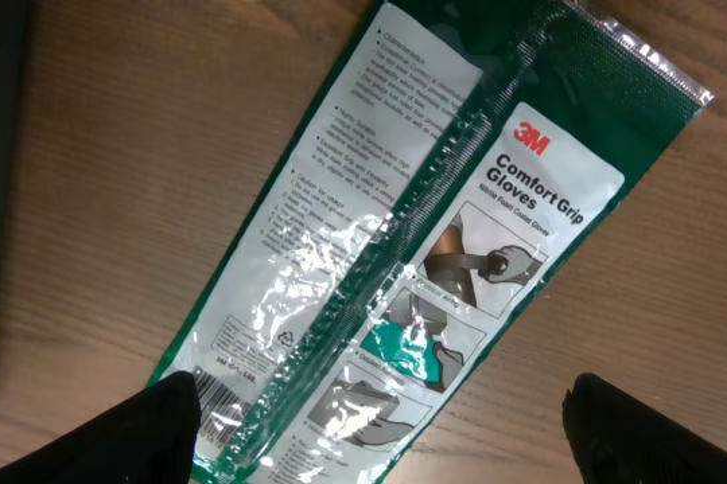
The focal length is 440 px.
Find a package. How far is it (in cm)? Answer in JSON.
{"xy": [497, 114], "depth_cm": 19.0}
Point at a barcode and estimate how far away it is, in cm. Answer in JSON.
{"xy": [224, 408], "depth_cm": 24.1}
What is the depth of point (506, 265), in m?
0.21
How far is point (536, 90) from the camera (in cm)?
18.6
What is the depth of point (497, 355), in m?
0.23
